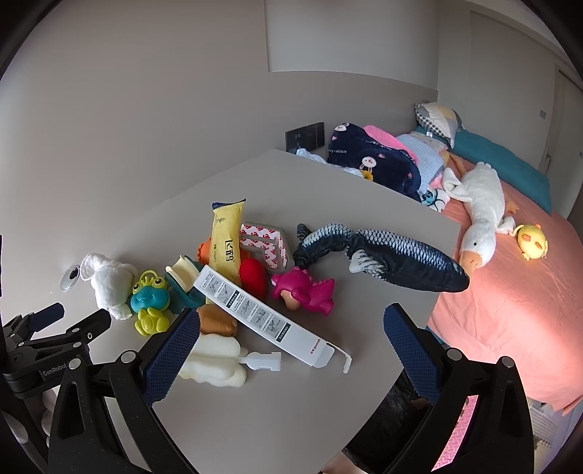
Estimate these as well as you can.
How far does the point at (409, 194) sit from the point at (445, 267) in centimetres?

Roughly 43.4 centimetres

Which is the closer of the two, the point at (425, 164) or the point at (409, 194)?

The point at (409, 194)

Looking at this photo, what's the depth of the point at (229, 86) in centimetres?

Roughly 38.5 centimetres

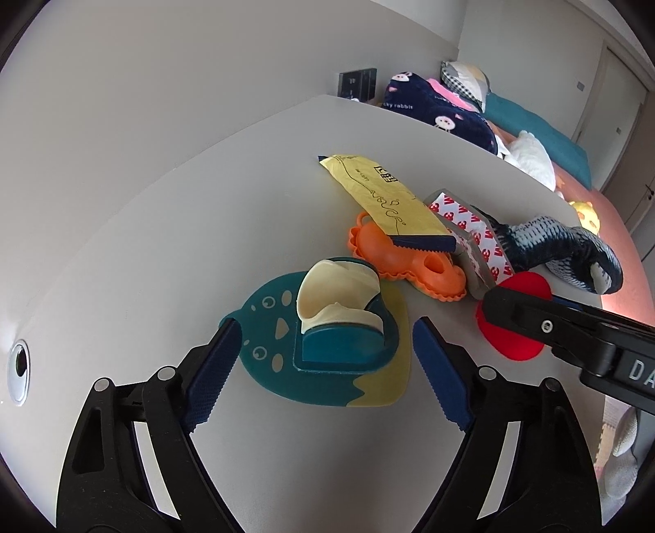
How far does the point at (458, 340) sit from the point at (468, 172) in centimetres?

Roughly 21.9 centimetres

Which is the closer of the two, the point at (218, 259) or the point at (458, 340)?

The point at (458, 340)

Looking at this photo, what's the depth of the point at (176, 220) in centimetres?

Roughly 17.9 centimetres

